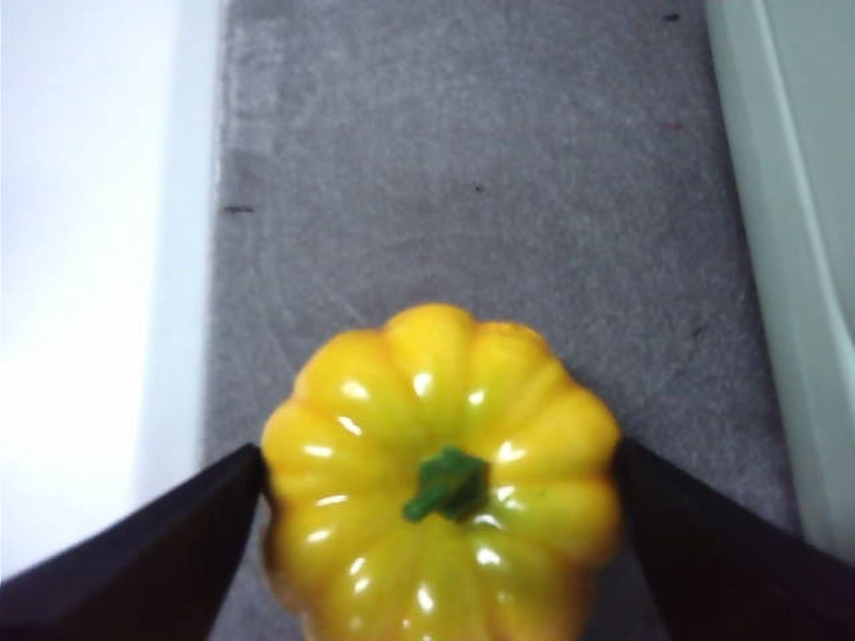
For this image, determine the depth of the pumpkin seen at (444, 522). No need to be exact.
Answer: Roughly 11cm
